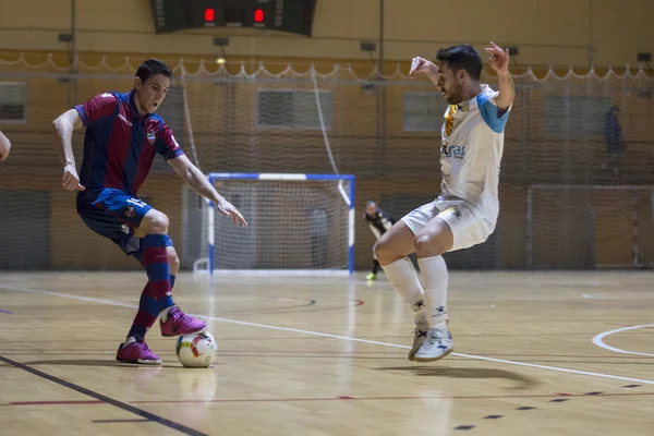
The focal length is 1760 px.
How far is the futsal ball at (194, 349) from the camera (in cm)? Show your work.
Opposite edges: (175, 349), (217, 349)
True size ≈ 23.9 cm
Apparent size = 217 − 175 = 42 px
Distance = focal length × true size ÷ apparent size = 1760 × 23.9 ÷ 42 = 1001.5 cm
